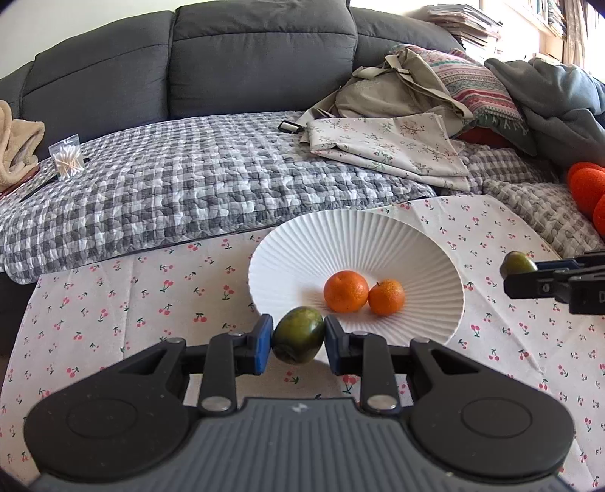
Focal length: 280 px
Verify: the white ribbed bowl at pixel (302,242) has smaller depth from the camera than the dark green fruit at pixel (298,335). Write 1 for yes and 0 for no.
0
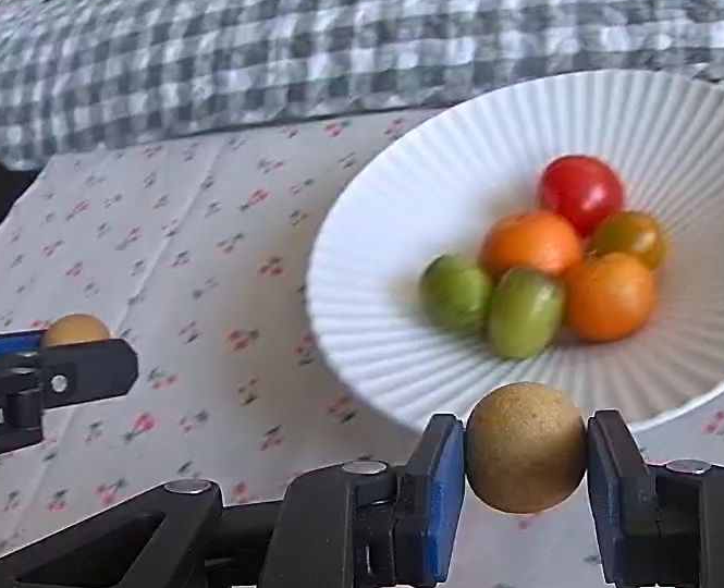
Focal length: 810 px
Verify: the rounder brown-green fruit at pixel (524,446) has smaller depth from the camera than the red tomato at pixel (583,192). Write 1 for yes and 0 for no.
1
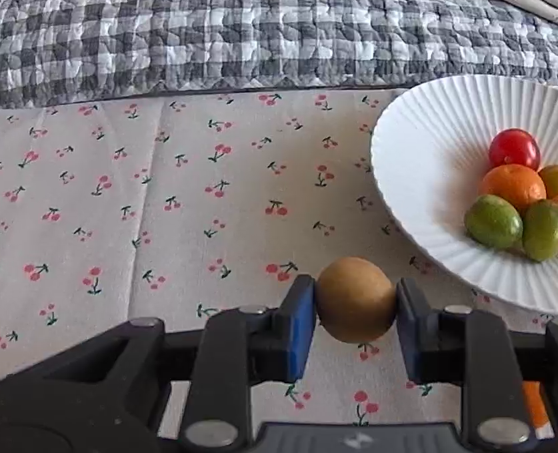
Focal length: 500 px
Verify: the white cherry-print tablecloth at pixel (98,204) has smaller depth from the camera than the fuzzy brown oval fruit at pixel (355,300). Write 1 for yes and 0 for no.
0
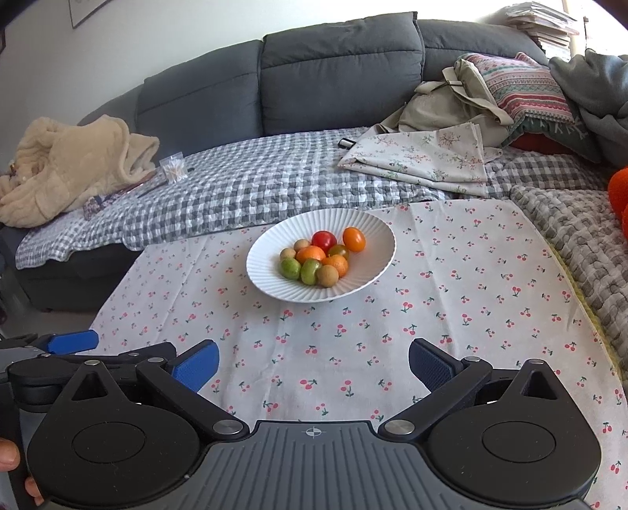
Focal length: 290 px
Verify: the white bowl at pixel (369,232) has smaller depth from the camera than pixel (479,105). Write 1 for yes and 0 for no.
1
